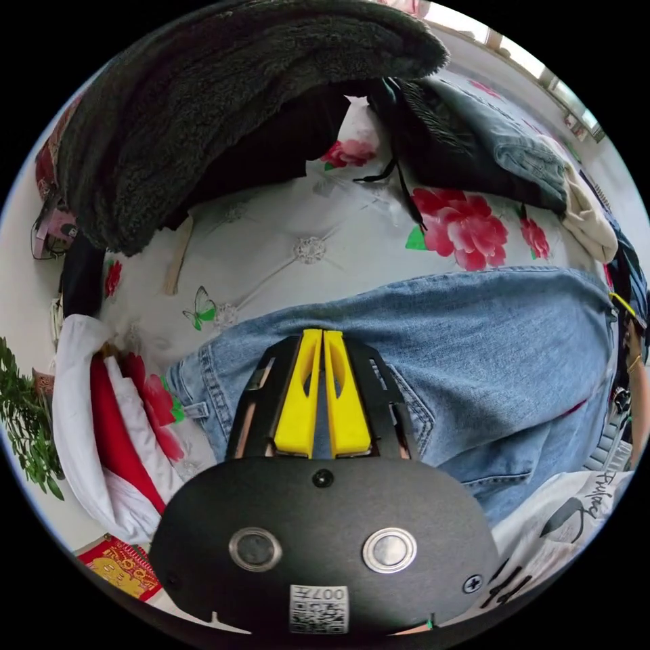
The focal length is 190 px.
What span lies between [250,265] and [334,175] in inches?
5.87

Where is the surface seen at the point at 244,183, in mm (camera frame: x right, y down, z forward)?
(-97, -174, 173)

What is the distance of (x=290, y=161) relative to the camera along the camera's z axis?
0.154 m

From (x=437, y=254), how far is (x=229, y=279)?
0.223 metres

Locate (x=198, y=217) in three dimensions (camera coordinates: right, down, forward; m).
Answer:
(-0.174, -0.154, 0.196)

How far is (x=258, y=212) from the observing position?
18.9cm

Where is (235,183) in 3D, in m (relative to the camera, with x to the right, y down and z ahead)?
(-0.107, -0.173, 0.168)

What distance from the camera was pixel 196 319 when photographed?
0.611 feet

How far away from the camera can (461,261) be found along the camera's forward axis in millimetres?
170

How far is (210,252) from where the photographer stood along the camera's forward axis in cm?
19.0

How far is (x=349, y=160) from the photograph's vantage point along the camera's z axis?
18.6cm

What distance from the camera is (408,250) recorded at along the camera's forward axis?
0.174 meters

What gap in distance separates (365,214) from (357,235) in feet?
0.093

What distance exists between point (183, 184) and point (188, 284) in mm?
128

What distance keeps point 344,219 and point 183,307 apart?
0.209m

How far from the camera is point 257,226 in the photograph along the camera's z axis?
187mm

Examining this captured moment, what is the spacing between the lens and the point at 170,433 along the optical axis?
182 millimetres

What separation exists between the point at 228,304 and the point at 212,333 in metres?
0.036
